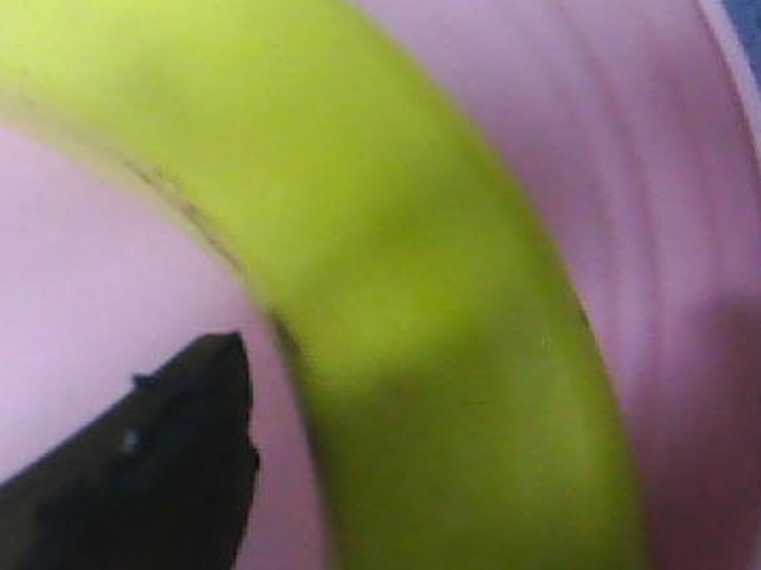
EE-frame delta to the banana near (362, 222) (meters) ... left: 0.02, up: 0.02 and forward: 0.01
